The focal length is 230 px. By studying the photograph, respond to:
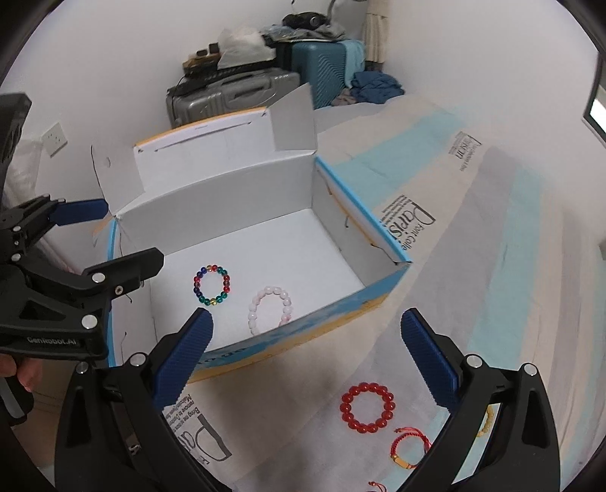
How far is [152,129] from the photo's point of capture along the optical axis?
2.105ft

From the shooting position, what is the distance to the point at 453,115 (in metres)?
0.772

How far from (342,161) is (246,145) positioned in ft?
0.787

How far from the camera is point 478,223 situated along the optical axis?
471 millimetres

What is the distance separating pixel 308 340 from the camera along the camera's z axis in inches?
11.45

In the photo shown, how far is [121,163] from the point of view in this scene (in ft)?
1.025

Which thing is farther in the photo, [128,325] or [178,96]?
[178,96]

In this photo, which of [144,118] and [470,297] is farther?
[144,118]

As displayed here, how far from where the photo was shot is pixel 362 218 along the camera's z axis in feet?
0.950

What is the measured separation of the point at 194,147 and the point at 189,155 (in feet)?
0.066

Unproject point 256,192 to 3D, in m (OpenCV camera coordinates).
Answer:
(-0.084, -0.085, 0.358)

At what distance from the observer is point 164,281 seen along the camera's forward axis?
327mm

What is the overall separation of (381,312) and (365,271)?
6.9cm

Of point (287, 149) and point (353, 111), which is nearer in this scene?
point (287, 149)

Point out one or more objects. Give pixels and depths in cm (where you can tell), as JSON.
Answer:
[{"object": "red cord bracelet", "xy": [411, 449]}, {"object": "box", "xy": [227, 197], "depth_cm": 33.9}, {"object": "red bead bracelet", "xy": [367, 413]}]

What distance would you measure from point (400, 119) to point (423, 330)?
0.893 m

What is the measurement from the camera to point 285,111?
410mm

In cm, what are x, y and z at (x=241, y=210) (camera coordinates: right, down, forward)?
(-11.1, -6.0, 37.1)
